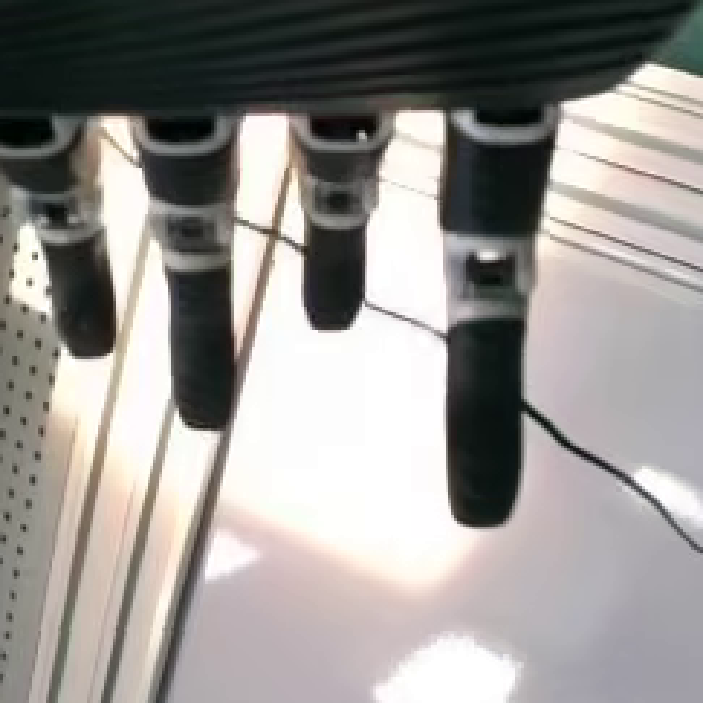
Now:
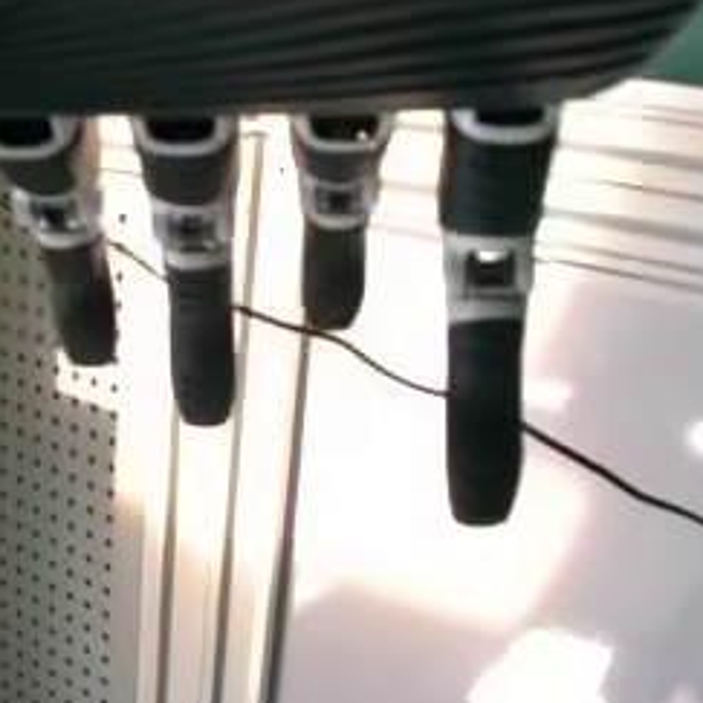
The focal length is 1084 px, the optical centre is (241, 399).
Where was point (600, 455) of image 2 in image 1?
[539, 429]
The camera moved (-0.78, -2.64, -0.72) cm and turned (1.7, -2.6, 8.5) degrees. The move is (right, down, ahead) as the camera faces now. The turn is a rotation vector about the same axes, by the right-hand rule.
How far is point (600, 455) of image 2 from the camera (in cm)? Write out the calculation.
Match in image 1: (539, 429)
Lens distortion: too large to triangulate
Depth: about 65.4 cm
